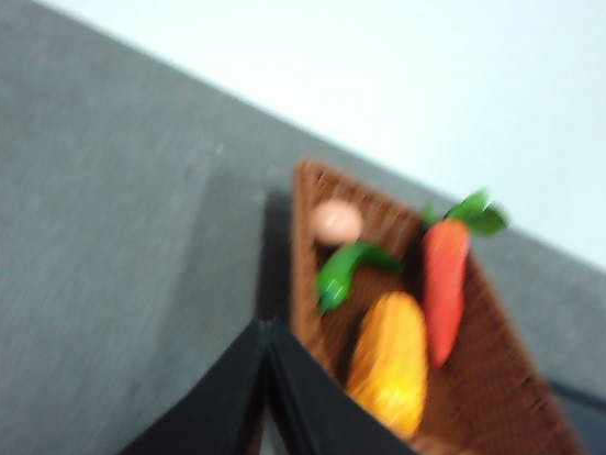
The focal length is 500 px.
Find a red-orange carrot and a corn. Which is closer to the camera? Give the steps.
Red-orange carrot: pixel (445, 276), depth ≈ 44.5 cm
Corn: pixel (390, 363), depth ≈ 29.8 cm
Depths: 29.8 < 44.5
Closer to the camera: corn
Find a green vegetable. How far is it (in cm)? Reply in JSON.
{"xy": [346, 266], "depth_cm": 40.3}
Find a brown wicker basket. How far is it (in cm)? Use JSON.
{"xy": [302, 234], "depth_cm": 35.9}
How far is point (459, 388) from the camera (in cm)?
38.3
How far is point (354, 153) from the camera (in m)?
0.815
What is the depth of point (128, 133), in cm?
51.2
